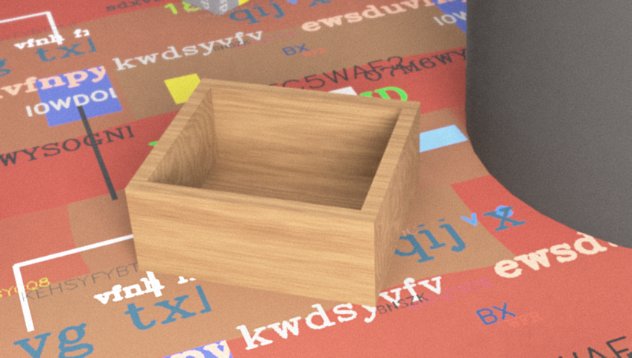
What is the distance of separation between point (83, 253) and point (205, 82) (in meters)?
0.087

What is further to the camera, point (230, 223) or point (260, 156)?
point (260, 156)

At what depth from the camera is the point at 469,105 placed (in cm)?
47.9

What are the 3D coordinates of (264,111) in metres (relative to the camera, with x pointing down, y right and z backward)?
(-0.028, -0.021, -0.458)

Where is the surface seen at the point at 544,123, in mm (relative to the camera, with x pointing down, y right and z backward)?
(-21, 86, -418)

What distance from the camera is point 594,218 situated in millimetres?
424

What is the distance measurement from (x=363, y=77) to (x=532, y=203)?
4.94 inches

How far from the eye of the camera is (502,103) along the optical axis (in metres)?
0.437

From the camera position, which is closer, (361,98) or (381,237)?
(381,237)

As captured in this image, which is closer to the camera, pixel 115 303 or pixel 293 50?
pixel 115 303

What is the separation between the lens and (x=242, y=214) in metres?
0.393

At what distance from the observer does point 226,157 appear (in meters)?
0.477

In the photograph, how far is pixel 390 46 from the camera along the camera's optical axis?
0.559 metres

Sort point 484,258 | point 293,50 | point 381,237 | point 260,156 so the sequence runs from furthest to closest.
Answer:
point 293,50 > point 260,156 > point 484,258 > point 381,237

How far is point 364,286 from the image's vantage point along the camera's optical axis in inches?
15.63

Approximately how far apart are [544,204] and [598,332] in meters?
0.068

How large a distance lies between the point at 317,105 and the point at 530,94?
0.086m

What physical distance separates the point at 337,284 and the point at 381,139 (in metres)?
0.076

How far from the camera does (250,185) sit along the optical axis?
0.461m

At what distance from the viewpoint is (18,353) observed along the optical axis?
390 millimetres

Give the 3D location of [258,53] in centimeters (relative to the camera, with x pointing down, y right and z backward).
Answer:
(-6.3, -2.9, -55.9)

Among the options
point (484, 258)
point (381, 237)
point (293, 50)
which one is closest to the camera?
point (381, 237)

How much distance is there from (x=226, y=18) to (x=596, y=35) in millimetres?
258
